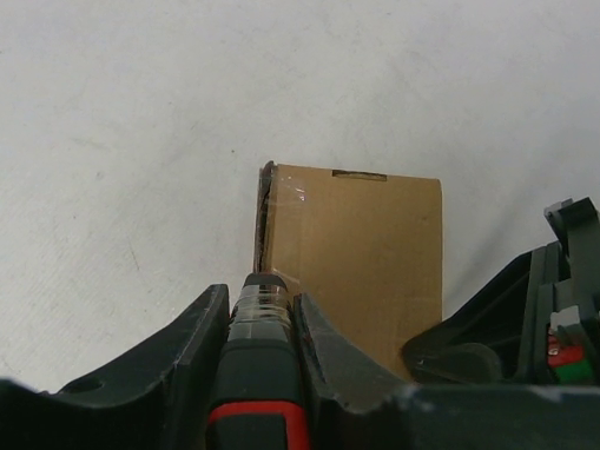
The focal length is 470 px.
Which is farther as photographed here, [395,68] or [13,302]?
[395,68]

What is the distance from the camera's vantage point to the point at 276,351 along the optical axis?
0.096m

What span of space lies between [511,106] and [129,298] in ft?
0.935

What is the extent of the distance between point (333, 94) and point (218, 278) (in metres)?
0.146

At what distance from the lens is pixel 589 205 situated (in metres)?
0.168

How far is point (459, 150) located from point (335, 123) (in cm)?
8.5

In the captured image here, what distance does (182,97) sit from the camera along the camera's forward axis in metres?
0.311

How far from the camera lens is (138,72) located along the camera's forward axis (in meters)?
0.313

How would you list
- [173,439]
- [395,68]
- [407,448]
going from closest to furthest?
[407,448], [173,439], [395,68]

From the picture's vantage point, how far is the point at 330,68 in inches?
12.84

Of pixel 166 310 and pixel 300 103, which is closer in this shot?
pixel 166 310

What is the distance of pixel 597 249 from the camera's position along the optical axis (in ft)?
0.484

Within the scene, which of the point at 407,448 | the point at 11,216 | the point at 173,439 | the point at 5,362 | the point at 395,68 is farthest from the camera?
the point at 395,68

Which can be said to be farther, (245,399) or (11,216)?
(11,216)

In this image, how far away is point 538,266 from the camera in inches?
7.00

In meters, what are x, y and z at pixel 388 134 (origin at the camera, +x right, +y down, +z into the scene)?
(0.059, -0.060, 0.317)

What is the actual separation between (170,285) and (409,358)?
145mm

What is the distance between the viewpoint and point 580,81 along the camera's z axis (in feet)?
1.116

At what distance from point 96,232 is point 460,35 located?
285 millimetres

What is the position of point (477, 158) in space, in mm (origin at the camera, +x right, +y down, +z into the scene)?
(119, -44, 318)

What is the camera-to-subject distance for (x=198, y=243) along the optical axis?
286 mm

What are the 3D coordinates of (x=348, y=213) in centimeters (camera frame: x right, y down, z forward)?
(2.5, -0.6, 24.5)

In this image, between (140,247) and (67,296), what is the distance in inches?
2.05
